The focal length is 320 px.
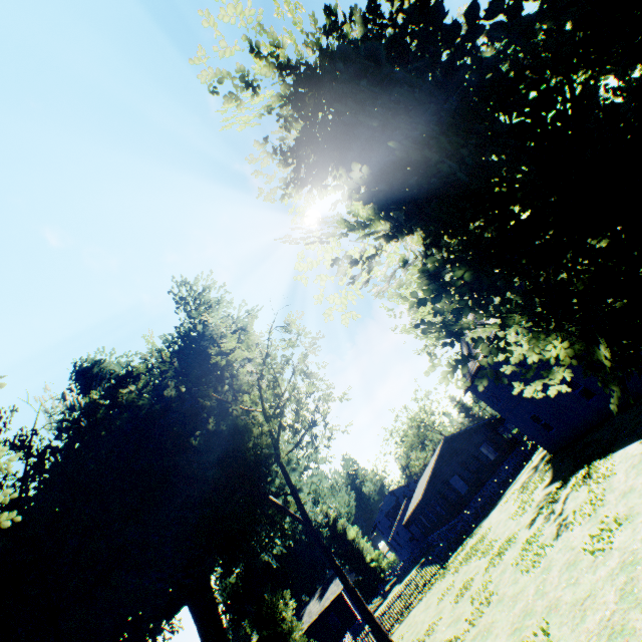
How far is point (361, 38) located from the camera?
3.25m

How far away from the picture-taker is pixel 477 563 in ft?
56.4

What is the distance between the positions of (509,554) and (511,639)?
21.6 ft

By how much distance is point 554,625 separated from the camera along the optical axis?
23.9 ft

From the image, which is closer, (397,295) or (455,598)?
(397,295)

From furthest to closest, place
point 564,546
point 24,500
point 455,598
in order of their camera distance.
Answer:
point 455,598 > point 24,500 > point 564,546

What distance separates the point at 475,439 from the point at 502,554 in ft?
74.1

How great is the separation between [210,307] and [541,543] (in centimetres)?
3183

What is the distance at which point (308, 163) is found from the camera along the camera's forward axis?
3715 millimetres

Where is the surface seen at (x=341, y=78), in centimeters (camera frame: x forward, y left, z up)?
(261, -17, 197)

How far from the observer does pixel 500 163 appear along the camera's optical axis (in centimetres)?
214

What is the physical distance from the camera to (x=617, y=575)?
22.2 ft

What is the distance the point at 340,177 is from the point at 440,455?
3739 centimetres

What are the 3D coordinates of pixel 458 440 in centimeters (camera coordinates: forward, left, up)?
(3550, -1525, -1326)

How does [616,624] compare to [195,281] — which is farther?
[195,281]

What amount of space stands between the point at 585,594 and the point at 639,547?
1.60 m

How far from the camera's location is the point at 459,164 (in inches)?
113

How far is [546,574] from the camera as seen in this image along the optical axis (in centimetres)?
955

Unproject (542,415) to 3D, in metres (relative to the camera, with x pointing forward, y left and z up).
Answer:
(21.52, -14.83, -6.35)

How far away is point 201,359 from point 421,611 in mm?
23342

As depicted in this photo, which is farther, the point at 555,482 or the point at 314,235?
the point at 555,482

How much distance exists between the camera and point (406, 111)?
2.02m

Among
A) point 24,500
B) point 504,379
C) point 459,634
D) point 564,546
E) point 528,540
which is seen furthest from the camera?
point 24,500
